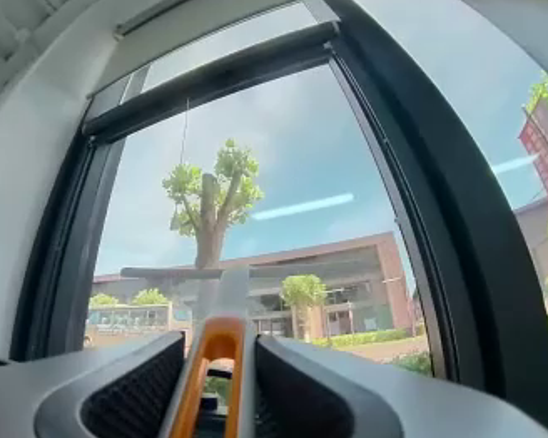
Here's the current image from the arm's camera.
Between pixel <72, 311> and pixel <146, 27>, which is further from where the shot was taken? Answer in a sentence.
Pixel <146, 27> lies farther out.
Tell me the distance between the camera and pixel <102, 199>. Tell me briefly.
About 26.1 inches from the camera.
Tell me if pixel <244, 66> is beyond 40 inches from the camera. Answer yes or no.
No
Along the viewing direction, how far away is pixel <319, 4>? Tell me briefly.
24.5 inches from the camera.
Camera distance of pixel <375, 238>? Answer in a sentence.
I'd estimate 17.3 inches.
